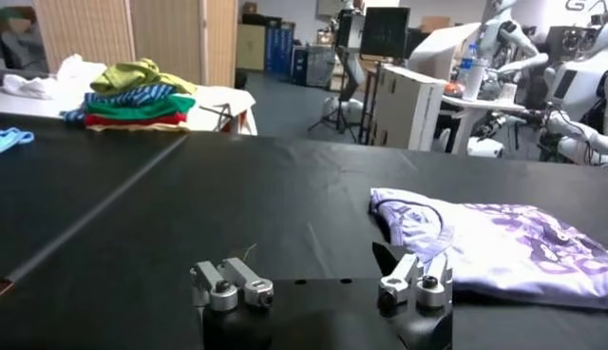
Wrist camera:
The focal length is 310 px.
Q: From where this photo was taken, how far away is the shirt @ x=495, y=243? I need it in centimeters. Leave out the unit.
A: 37.9
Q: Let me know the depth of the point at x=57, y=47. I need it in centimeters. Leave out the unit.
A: 188.6
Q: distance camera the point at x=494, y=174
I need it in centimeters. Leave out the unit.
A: 66.5
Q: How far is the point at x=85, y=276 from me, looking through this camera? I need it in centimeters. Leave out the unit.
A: 32.5
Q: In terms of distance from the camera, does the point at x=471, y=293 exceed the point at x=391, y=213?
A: no
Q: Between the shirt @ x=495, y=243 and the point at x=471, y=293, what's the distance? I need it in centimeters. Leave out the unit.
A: 8.0
